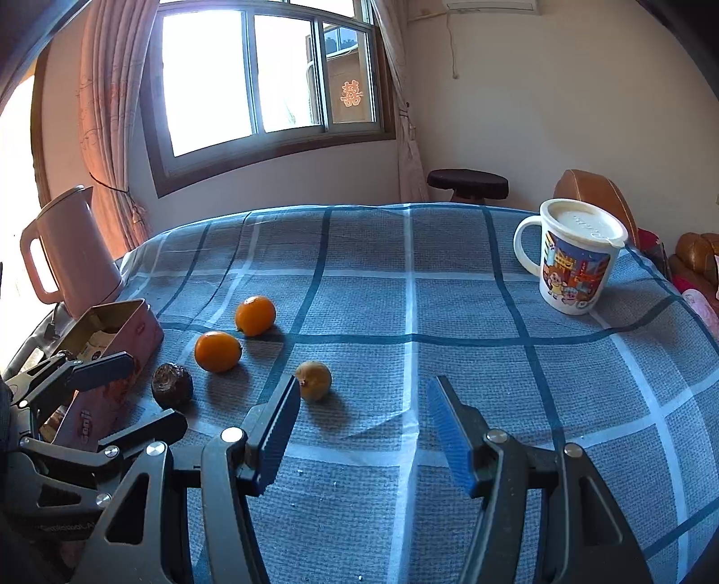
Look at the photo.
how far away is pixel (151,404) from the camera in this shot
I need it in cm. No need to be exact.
Maybe 18 cm.
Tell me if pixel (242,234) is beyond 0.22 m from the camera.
yes
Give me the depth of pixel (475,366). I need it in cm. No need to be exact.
It's about 20 cm away.
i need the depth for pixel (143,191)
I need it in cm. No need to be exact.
Pixel (143,191) sits about 80 cm away.
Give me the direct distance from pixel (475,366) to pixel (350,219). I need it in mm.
I get 238 mm.
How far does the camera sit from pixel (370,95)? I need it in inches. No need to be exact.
67 in or so.
